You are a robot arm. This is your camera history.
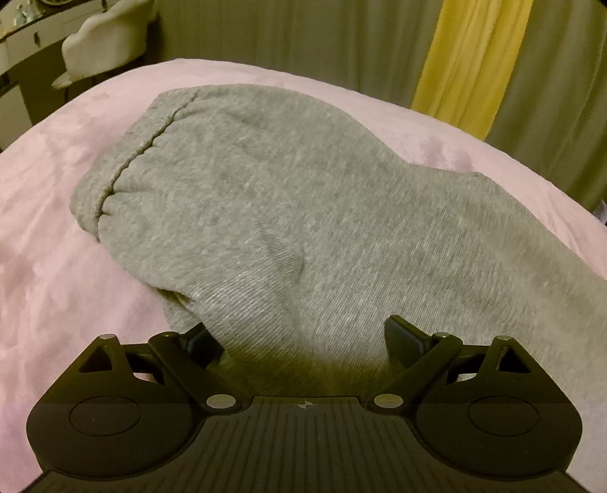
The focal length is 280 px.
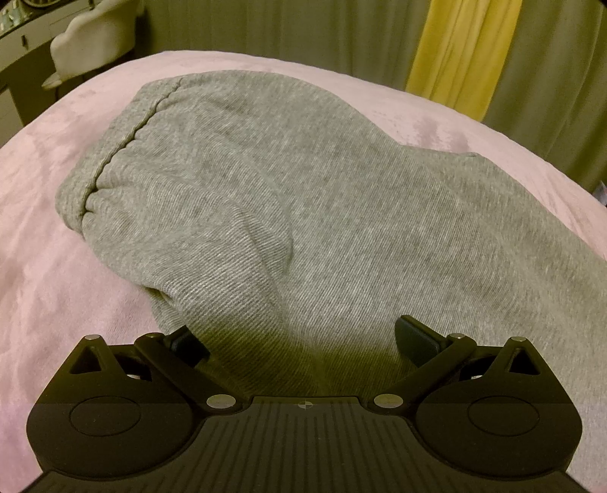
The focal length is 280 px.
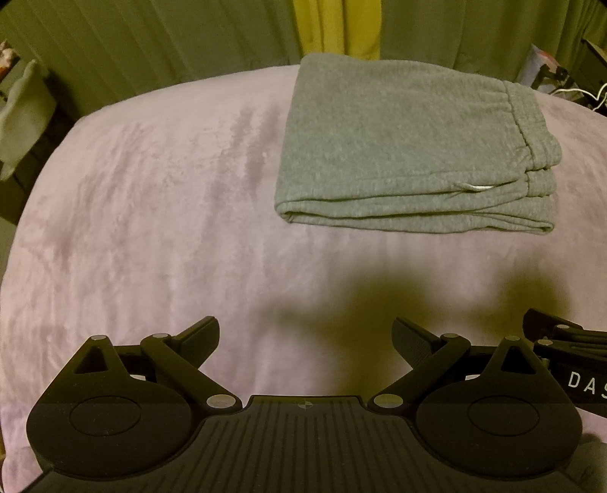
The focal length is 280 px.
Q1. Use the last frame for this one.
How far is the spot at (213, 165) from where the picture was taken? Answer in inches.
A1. 14.5 inches

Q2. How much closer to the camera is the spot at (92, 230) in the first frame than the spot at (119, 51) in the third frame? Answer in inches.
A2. 25.7 inches

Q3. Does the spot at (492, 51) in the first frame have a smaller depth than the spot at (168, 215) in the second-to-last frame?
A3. no

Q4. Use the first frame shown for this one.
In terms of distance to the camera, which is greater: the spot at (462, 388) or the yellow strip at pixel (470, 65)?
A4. the yellow strip at pixel (470, 65)

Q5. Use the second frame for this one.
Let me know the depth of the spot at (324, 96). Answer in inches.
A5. 8.3 inches

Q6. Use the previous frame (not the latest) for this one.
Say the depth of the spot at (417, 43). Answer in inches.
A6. 28.4 inches

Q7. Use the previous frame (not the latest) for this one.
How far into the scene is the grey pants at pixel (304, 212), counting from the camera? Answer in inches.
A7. 7.3 inches

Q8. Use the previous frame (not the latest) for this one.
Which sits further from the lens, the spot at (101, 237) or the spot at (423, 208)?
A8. the spot at (423, 208)

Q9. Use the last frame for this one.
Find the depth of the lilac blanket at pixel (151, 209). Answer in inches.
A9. 14.3 inches

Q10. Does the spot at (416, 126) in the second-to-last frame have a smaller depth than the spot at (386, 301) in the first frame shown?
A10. no

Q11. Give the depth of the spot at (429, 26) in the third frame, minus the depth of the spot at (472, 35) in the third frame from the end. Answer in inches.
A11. 4.4 inches

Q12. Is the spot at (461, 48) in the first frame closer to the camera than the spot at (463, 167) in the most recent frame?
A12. no

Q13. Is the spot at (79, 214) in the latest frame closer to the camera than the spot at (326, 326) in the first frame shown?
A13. no

